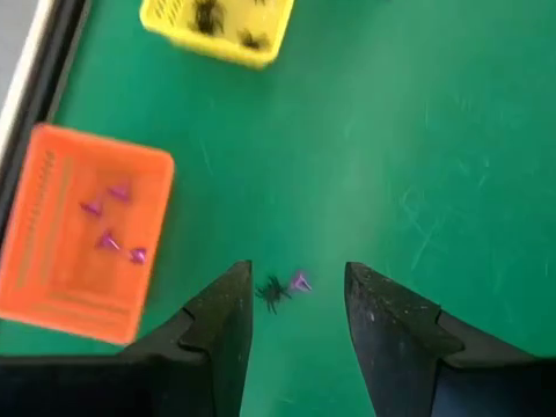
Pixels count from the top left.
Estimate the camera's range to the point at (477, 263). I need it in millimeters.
roughly 359 millimeters
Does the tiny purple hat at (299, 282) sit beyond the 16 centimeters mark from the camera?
yep
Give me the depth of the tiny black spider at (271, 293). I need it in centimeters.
roughly 34.7 centimeters
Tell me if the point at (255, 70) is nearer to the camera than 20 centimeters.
nope
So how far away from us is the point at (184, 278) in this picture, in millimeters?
roughly 344 millimeters
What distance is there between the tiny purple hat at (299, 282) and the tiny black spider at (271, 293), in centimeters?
roughly 2.8 centimeters
